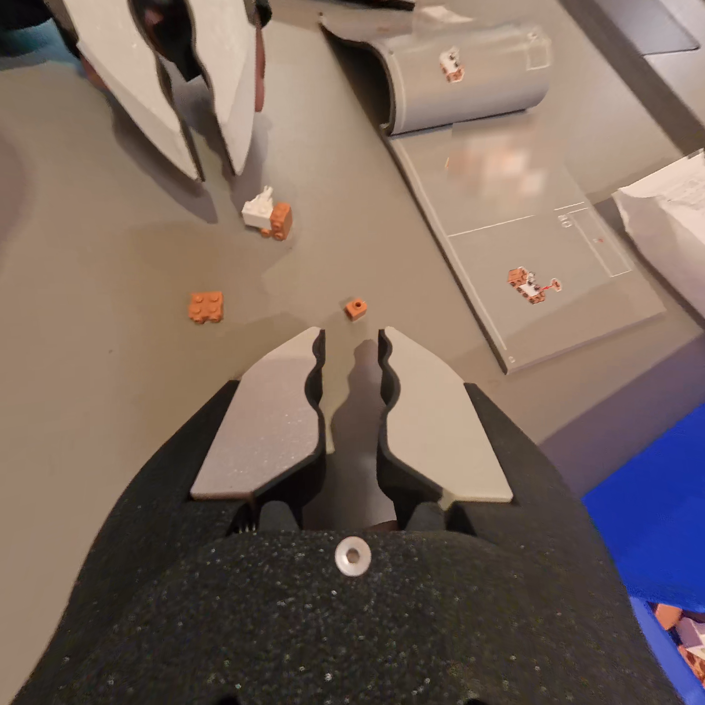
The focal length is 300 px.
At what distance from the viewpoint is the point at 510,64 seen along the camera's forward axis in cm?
20.2

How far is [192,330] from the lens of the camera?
0.16m

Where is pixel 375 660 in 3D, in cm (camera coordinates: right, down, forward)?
(0.3, 4.1, 3.9)

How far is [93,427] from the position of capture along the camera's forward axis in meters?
0.14

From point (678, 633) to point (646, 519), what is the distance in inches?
3.24

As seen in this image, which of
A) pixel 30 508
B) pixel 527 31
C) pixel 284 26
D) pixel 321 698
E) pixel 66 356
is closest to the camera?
pixel 321 698

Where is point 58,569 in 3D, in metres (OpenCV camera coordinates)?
(-0.121, 0.089, 0.122)

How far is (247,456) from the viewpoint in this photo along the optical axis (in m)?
0.07

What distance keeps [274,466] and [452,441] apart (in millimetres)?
44

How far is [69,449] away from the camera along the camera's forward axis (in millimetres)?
136

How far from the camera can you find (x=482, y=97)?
0.680ft

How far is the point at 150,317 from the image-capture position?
160mm

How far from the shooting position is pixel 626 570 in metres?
0.09

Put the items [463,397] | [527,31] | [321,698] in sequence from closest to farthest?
[321,698], [463,397], [527,31]

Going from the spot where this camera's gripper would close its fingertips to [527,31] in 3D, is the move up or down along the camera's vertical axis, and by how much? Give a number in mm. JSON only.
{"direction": "up", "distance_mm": 215}

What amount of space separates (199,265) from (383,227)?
0.381 feet

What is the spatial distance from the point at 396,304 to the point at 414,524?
0.14 metres

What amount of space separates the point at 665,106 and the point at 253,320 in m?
0.41

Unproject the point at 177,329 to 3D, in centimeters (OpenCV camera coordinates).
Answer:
(-9.4, -1.3, 15.9)

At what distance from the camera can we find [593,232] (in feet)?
0.69

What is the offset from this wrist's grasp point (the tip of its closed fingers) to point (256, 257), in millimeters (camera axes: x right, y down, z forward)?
(-58, -48, 34)

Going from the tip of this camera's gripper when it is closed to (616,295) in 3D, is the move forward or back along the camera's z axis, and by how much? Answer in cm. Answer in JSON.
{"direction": "forward", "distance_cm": 5.0}

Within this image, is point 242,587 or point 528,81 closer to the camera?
point 242,587

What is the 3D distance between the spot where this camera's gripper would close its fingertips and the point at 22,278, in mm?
179

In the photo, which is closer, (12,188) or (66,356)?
(66,356)

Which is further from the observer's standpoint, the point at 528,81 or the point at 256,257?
the point at 528,81
